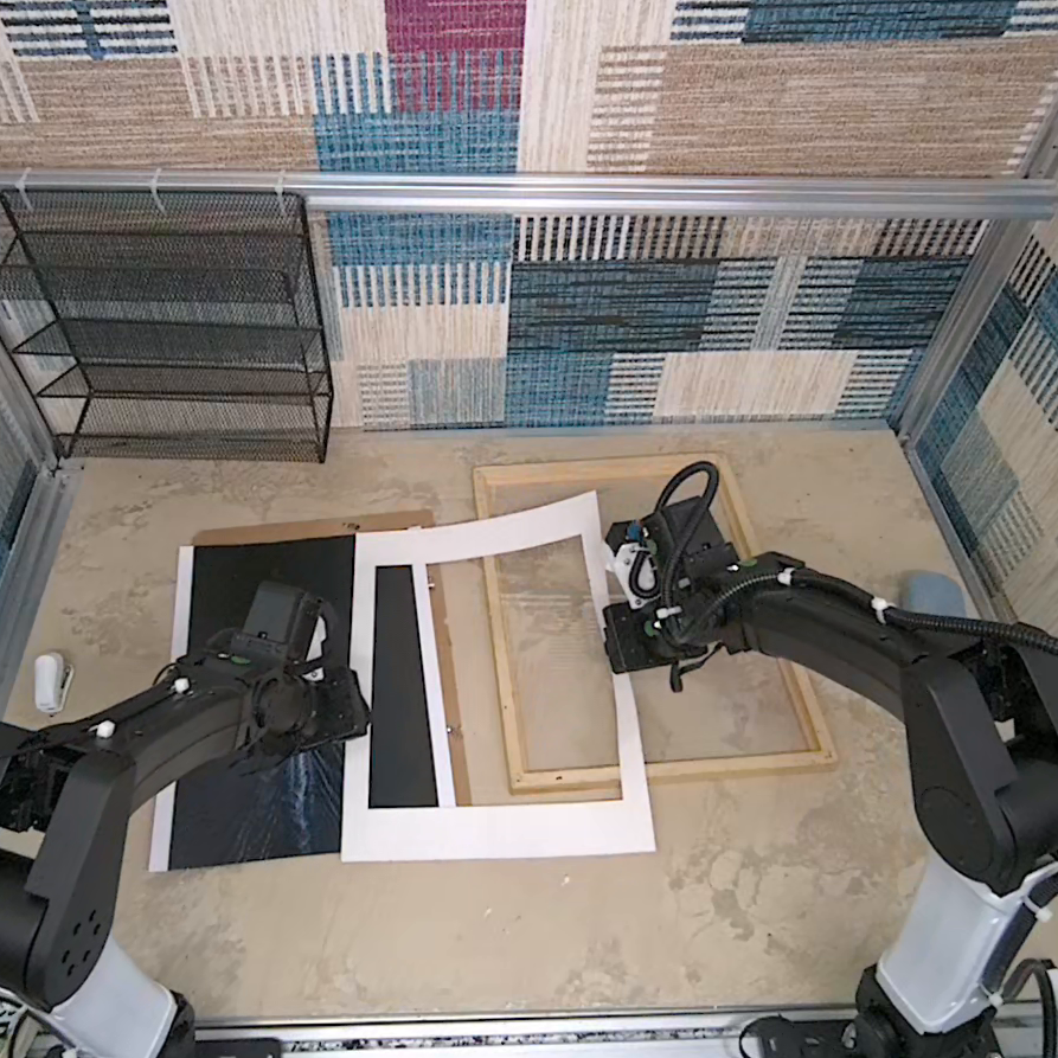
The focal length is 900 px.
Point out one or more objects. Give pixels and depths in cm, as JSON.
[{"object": "small white plastic device", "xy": [52, 678], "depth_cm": 96.4}, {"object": "black wire shelf rack", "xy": [145, 325], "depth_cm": 112.9}]
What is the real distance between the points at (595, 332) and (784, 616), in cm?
59.8
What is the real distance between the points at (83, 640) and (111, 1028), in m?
0.53
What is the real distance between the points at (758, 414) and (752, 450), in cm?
8.6
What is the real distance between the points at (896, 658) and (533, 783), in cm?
43.8
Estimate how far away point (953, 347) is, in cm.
115.5
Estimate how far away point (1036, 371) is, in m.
1.01
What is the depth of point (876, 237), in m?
1.06
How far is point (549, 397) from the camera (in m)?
1.23
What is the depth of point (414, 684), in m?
0.99
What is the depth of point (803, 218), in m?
1.04
